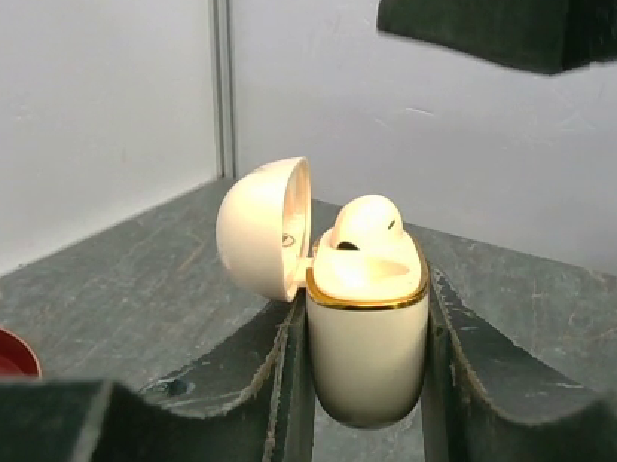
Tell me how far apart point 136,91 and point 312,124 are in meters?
0.276

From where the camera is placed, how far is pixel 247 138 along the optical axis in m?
1.061

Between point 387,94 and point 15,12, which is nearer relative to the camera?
point 15,12

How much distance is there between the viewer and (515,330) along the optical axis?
0.642 meters

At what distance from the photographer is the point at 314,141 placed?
3.220ft

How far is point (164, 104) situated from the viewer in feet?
3.105

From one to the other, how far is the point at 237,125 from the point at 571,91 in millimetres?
580

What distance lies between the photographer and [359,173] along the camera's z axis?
0.955 metres

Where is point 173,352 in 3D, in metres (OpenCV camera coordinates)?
(-0.135, 0.123, 0.614)

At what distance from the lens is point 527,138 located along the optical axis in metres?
0.786

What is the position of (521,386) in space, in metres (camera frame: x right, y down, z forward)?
(0.028, 0.021, 0.076)

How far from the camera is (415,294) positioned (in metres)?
0.104

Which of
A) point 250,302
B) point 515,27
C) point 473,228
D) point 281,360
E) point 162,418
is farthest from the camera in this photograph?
point 473,228

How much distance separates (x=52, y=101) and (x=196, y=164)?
297 mm

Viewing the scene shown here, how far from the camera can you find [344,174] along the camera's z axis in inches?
38.25

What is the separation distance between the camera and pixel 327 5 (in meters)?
0.879

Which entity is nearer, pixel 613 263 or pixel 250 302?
pixel 250 302

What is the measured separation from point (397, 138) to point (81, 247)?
0.477m

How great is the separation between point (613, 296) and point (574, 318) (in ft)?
0.285

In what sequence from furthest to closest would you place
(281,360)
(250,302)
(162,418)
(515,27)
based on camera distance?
(250,302), (515,27), (281,360), (162,418)

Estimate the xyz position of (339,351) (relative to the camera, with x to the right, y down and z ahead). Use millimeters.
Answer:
(6, 21, 103)

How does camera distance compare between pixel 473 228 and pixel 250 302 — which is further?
pixel 473 228

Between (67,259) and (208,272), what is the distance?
0.186 m
